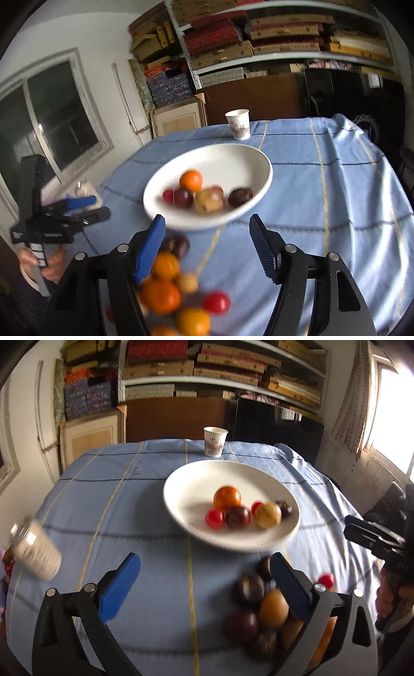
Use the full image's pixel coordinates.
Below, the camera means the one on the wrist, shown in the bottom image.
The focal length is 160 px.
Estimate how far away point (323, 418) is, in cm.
112.2
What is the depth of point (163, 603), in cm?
16.2
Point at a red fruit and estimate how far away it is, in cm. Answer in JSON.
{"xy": [215, 518], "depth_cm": 23.2}
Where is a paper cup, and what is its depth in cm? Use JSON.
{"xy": [215, 442], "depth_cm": 43.4}
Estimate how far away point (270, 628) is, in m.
0.129
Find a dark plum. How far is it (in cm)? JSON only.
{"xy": [237, 516], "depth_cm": 22.9}
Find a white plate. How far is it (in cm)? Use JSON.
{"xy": [181, 485], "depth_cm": 30.7}
